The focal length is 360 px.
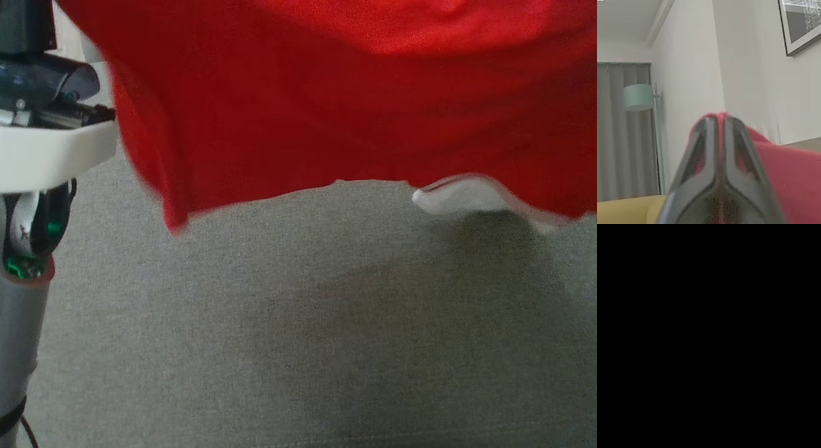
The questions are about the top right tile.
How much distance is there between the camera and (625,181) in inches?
146.53

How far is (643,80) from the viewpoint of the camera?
4.01 metres

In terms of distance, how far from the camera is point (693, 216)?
0.240 ft

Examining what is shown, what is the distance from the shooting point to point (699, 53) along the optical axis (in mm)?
2453

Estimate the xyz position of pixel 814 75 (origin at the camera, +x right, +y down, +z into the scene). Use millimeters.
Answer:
(508, -178, 1720)

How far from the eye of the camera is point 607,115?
379.3cm

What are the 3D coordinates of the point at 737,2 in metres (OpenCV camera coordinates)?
(0.181, -0.691, 2.234)

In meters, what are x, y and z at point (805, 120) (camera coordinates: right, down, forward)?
(0.487, 0.044, 1.794)

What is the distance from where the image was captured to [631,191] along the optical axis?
12.209ft

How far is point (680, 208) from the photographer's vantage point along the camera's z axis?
74 mm

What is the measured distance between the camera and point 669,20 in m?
3.17

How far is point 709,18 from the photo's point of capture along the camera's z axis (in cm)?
225.9
